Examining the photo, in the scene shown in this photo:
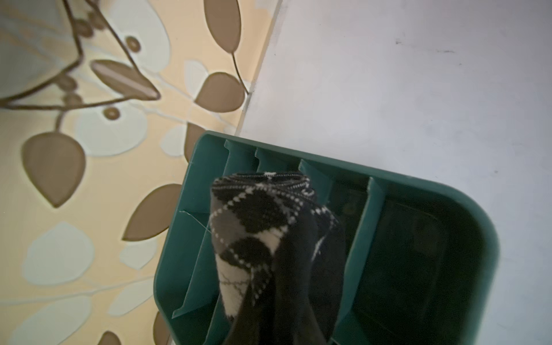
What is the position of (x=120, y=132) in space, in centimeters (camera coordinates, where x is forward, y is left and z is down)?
(26.3, 21.3, -5.2)

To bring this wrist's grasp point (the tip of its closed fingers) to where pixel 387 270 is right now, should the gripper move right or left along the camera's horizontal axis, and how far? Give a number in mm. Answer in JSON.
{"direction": "right", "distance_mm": 102}

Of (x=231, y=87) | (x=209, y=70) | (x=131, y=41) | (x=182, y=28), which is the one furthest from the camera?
(x=231, y=87)

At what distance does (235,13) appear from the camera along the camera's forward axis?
0.335 meters

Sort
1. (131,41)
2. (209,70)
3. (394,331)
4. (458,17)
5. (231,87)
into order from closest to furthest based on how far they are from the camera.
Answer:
(394,331)
(458,17)
(131,41)
(209,70)
(231,87)

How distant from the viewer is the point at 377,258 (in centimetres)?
18.2

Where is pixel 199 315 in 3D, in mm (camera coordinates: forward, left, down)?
(257, 102, 178)

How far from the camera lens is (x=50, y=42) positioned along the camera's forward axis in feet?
0.667

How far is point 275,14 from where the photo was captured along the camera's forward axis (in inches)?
14.45

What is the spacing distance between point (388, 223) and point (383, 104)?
0.121 meters

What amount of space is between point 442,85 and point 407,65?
4.1 cm

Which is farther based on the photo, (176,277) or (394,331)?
(176,277)

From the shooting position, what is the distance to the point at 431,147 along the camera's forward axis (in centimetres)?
18.1

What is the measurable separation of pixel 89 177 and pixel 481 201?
1.381ft

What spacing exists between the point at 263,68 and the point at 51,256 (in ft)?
1.303

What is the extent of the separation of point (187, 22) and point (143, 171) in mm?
220

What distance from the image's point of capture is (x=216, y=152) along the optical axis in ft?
0.925

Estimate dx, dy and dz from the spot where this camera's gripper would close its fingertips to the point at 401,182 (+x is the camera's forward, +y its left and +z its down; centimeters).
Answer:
(2.5, -7.8, -4.5)

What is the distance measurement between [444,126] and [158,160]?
0.367 m

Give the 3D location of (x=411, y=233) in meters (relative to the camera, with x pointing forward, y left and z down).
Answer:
(0.173, -0.121, 0.051)

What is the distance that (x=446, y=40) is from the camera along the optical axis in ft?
0.625

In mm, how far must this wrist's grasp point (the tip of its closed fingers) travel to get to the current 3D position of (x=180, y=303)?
240

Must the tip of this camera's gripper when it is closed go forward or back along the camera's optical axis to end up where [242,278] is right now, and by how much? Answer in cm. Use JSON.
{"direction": "back", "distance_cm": 2.1}

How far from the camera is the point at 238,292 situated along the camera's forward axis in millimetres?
75

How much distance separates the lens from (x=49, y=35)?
7.95 inches

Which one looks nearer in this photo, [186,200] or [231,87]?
[186,200]
